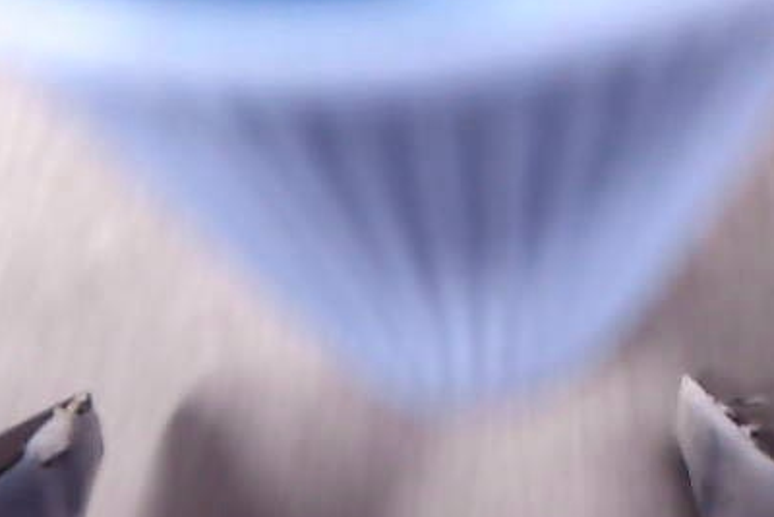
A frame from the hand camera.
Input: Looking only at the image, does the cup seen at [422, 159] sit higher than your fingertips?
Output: Yes.
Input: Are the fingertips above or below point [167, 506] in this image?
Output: In the image, the fingertips are above point [167, 506].
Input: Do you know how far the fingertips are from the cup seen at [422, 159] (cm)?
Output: The gap is 8.3 cm.
